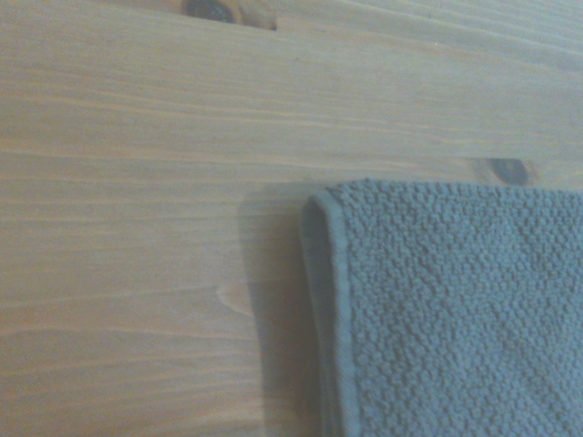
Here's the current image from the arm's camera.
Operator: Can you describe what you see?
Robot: I see part of a folded, textured grey-blue cloth lying on a pale wooden surface with visible grain and a couple of dark knots.
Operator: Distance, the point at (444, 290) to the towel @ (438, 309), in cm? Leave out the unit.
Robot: 0.7
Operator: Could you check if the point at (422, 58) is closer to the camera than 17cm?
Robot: No.
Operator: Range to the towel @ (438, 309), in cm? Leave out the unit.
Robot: 19.7
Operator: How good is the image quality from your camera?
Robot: The image is soft and a bit hazy, with muted colours.
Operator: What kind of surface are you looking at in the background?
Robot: A light wooden surface
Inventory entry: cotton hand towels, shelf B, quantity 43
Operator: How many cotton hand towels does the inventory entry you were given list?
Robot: 43 hand towels
